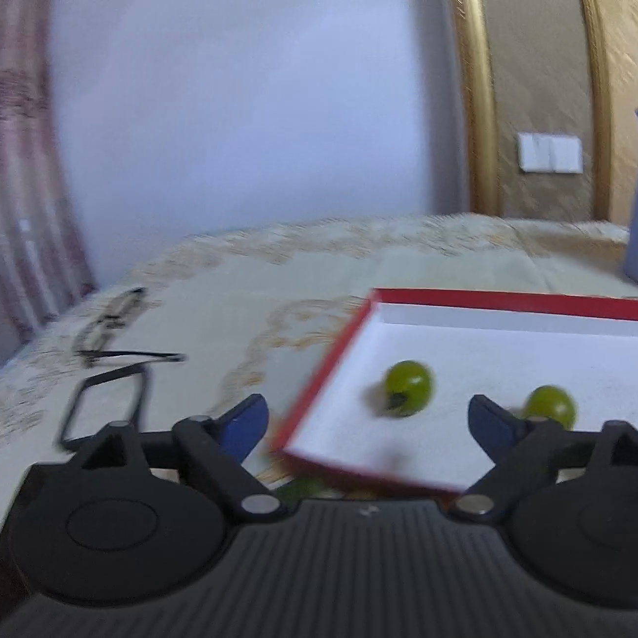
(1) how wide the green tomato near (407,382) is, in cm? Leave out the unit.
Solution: 3.0
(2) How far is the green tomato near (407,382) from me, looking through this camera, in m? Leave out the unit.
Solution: 0.220
